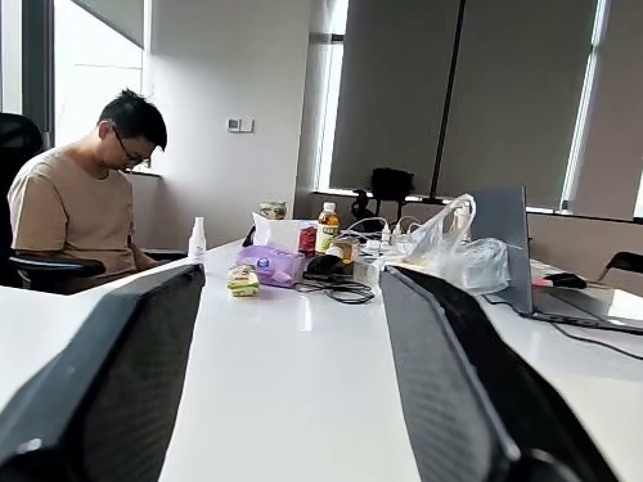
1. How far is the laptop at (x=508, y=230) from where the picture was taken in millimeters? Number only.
811
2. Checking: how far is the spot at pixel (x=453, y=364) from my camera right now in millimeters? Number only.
63
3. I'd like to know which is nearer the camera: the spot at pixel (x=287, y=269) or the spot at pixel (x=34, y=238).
spot at pixel (x=287, y=269)
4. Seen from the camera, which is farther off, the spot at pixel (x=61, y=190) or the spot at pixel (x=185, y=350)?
spot at pixel (x=61, y=190)
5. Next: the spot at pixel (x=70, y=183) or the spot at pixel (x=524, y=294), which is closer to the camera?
spot at pixel (x=524, y=294)
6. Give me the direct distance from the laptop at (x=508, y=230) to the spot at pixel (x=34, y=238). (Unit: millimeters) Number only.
1243
